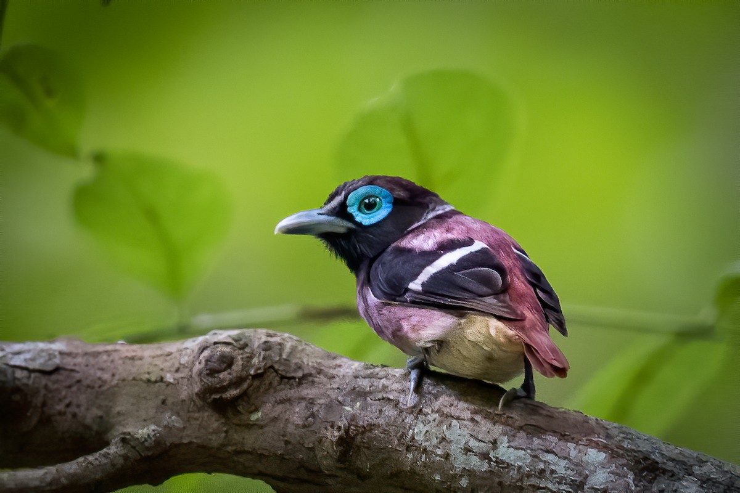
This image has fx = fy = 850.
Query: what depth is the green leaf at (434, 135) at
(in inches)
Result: 15.0
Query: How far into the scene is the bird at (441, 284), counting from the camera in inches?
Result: 11.9
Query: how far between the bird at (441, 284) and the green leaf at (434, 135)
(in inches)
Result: 3.9
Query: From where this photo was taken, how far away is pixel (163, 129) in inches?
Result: 15.7
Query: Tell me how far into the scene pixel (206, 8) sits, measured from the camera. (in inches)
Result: 15.6
